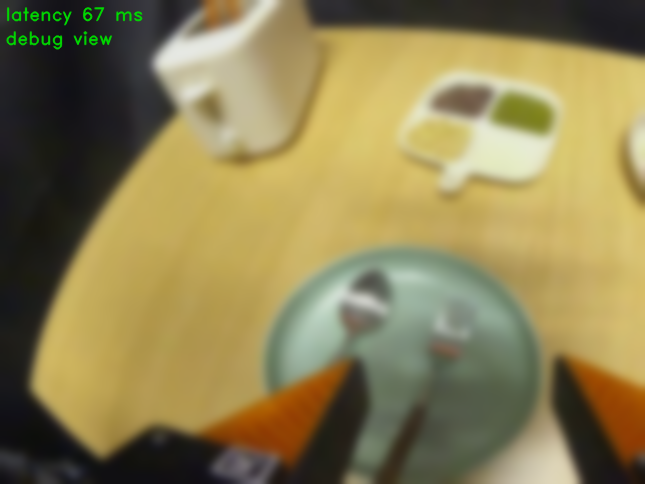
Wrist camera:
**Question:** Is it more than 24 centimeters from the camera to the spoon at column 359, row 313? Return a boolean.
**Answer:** true

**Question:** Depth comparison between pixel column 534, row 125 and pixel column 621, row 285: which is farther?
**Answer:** Pixel column 534, row 125 is more distant.

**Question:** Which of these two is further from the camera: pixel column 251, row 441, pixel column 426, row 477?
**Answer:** It would be pixel column 426, row 477.

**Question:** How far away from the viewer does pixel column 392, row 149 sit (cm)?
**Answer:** I'd say 41.9 centimeters.

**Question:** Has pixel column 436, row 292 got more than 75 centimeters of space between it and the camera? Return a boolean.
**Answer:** false

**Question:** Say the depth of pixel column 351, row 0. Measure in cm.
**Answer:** Around 67.4 centimeters.

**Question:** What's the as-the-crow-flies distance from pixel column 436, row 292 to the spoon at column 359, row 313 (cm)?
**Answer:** It's about 6.3 centimeters.

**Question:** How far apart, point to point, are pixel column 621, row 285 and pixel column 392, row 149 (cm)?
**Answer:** That's roughly 28.1 centimeters.

